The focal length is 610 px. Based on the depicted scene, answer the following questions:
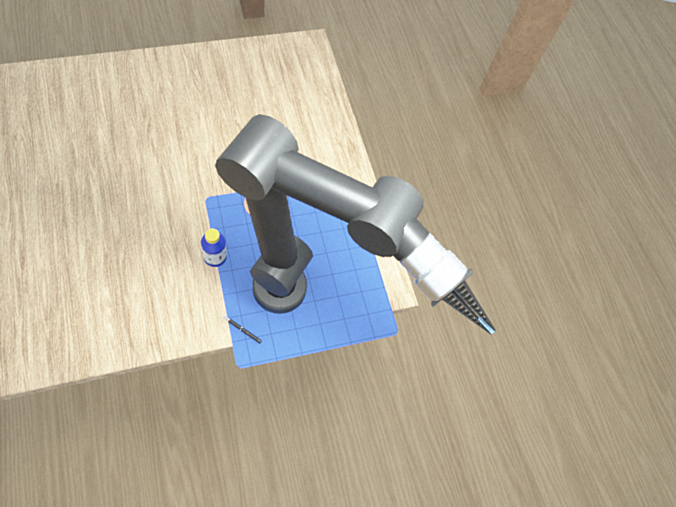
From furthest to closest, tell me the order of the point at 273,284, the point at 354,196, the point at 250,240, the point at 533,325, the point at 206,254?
the point at 533,325 → the point at 250,240 → the point at 206,254 → the point at 273,284 → the point at 354,196

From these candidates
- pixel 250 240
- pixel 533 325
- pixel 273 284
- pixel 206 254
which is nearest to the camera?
pixel 273 284

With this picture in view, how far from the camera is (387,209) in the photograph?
99.3 centimetres

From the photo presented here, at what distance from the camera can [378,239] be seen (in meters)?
1.006

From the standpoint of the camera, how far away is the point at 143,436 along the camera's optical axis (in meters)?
2.079

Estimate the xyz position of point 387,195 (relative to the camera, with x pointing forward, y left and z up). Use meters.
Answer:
(1.005, -0.081, 0.095)

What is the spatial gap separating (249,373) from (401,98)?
57.56 inches

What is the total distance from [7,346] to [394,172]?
1760 mm

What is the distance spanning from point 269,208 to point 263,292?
35.9cm

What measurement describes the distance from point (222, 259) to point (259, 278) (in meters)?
0.169

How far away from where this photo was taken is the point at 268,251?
1.181m

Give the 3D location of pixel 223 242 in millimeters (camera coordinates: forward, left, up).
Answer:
(1359, 254, 23)

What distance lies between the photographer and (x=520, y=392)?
2.307m

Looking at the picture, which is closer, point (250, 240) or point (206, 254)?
point (206, 254)

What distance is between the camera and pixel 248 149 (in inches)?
37.12

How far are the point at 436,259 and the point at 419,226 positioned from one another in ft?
0.207

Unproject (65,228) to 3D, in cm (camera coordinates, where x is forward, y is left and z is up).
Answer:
(141.8, 63.2, 5.8)

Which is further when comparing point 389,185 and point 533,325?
point 533,325

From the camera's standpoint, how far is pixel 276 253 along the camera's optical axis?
3.887ft

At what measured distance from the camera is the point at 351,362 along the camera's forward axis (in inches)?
89.68

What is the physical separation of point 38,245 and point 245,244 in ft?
1.528

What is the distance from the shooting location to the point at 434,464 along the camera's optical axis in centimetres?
215.6

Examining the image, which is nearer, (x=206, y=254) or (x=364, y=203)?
(x=364, y=203)
